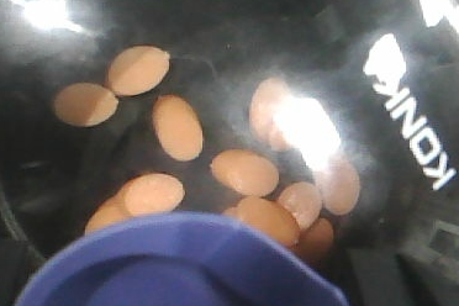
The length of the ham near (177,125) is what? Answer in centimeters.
roughly 2.7 centimeters
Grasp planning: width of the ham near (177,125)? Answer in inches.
roughly 0.7 inches
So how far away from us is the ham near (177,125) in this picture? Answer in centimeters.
roughly 23.3 centimeters
